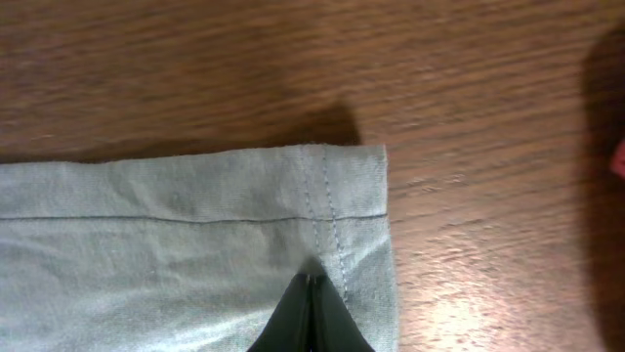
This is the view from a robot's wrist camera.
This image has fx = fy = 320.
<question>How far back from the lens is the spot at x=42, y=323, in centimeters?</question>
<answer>9.7 centimeters.</answer>
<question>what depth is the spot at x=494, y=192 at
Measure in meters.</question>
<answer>0.092 meters.</answer>
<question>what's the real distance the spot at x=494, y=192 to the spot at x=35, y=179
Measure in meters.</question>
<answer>0.131 meters.</answer>
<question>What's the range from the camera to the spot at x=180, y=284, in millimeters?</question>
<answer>95 millimeters.</answer>
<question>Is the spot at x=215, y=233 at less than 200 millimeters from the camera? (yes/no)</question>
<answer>Yes.</answer>
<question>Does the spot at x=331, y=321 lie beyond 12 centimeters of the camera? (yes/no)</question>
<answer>No.</answer>
